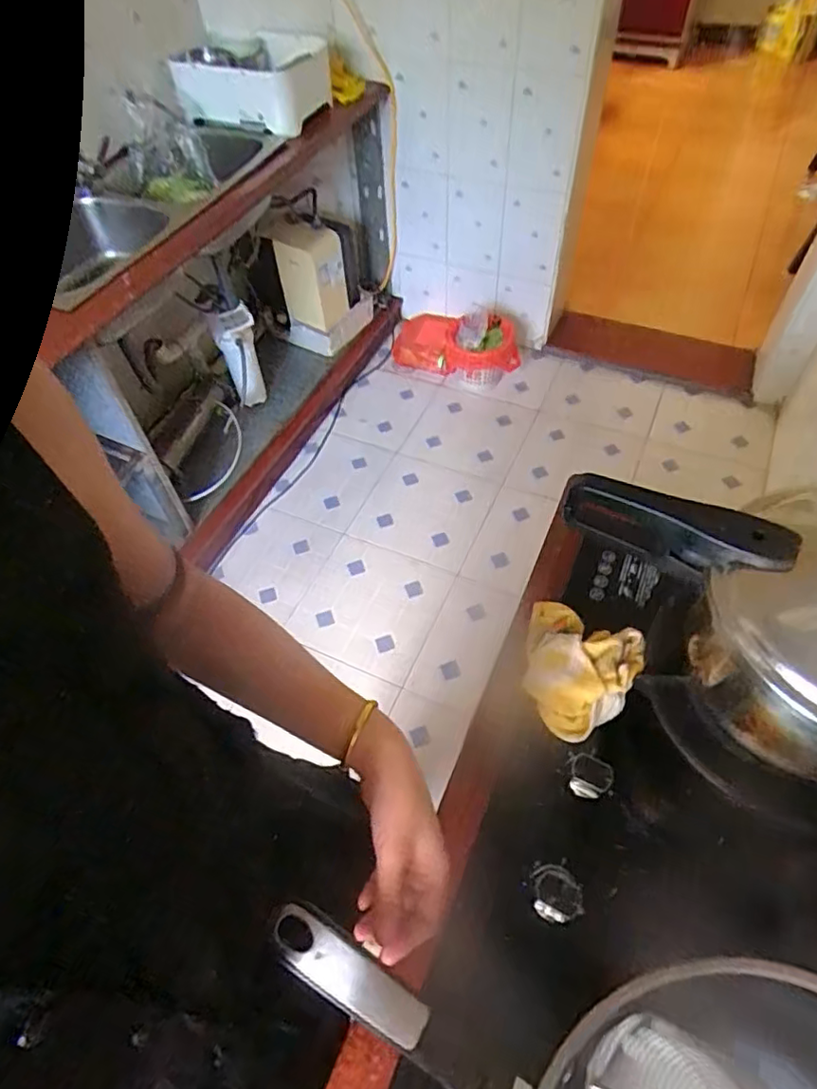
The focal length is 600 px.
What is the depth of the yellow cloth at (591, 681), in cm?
62.5
